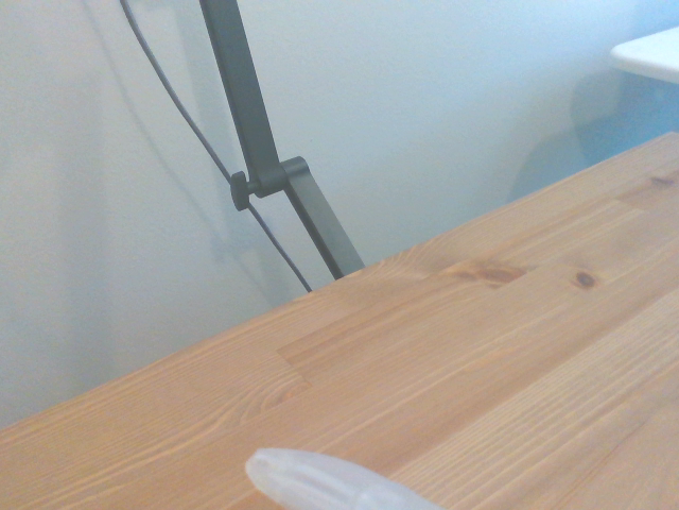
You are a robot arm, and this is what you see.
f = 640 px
Given the table at 477,351 and the surface at 265,79, the farther one from the lens is the surface at 265,79.
Given the surface at 49,226 and the surface at 655,363, the farther one from the lens is the surface at 49,226.
Given the surface at 148,133 and the surface at 459,338, the farther one from the lens is the surface at 148,133.
Given the surface at 386,421 and the surface at 586,179, the farther one from the lens is the surface at 586,179.
